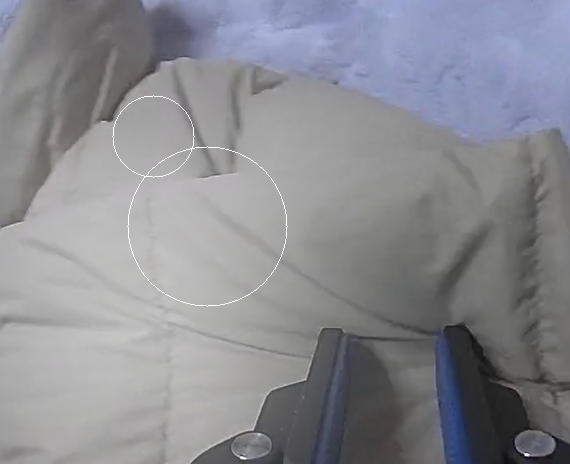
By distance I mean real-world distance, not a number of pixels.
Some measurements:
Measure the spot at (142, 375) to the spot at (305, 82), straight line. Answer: Best guess: 10.5 centimetres.
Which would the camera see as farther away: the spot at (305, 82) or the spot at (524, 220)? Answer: The farther one is the spot at (305, 82).
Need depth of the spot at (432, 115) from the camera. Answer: Somewhere near 15.7 centimetres.
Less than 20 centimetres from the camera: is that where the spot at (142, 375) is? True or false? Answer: True.
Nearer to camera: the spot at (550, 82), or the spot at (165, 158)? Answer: Closer: the spot at (550, 82)
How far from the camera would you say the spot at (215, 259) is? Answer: It's 12.7 centimetres away.
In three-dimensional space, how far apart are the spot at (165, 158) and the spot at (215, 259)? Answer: 5.7 centimetres
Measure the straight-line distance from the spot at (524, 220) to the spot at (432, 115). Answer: I get 6.6 centimetres.
